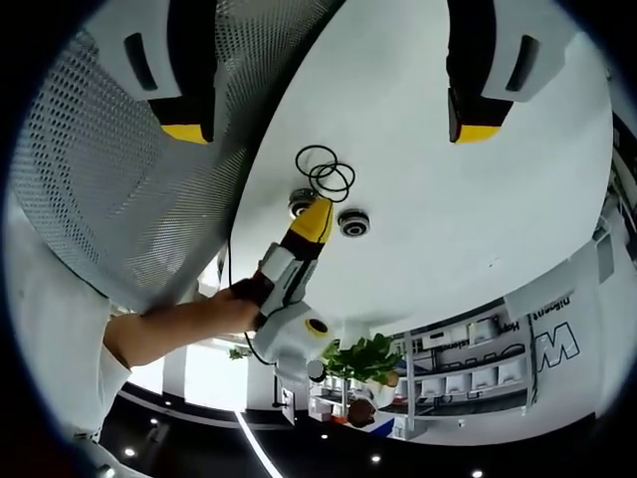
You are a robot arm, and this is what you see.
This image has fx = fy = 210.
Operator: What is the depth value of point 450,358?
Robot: 2.022 metres
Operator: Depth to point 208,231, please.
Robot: 0.281 metres
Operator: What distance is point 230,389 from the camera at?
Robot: 3.891 metres
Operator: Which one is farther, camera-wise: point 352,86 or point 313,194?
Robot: point 313,194
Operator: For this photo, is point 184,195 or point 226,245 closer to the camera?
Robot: point 184,195
